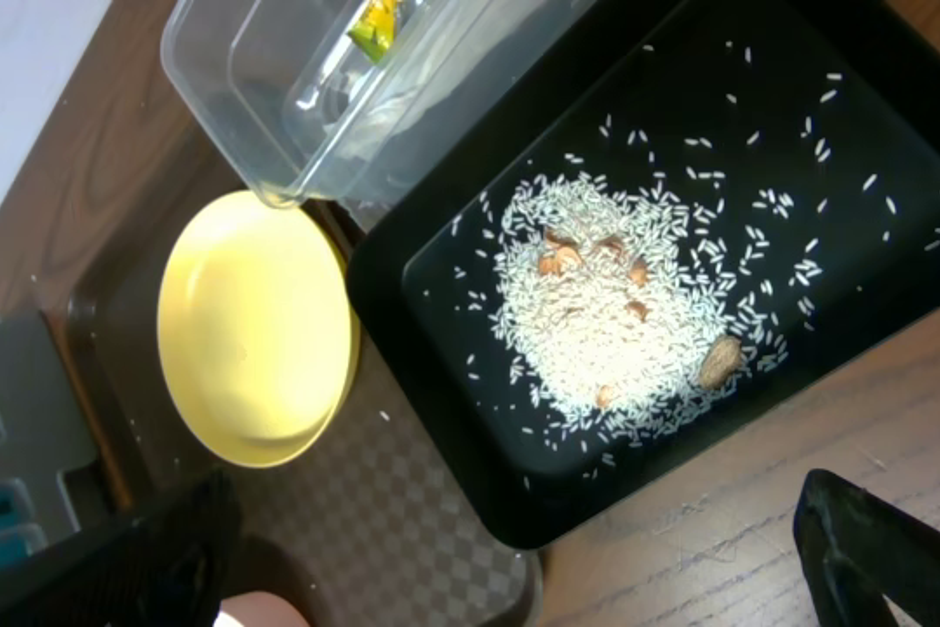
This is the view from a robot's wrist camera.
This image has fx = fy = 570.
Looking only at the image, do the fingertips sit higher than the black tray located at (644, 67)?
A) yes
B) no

B

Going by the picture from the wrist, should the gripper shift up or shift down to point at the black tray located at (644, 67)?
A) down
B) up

B

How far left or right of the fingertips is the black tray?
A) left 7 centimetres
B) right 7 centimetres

B

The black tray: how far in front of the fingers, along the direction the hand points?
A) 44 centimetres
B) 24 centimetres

B

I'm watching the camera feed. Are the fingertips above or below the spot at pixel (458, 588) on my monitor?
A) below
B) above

B

